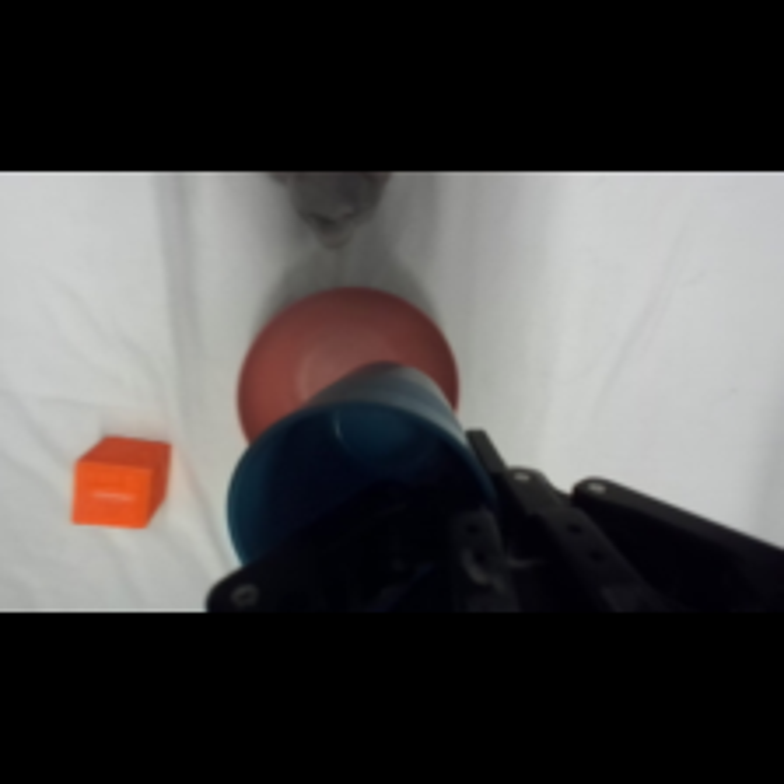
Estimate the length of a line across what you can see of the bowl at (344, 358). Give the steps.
Actual size ~ 15.8 cm
Edges: (242, 372), (442, 338)
Size in the image = sqrt((442 - 242)**2 + (372 - 338)**2) = 203 px
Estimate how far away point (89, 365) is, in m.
0.348
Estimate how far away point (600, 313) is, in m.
0.408
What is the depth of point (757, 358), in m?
0.450
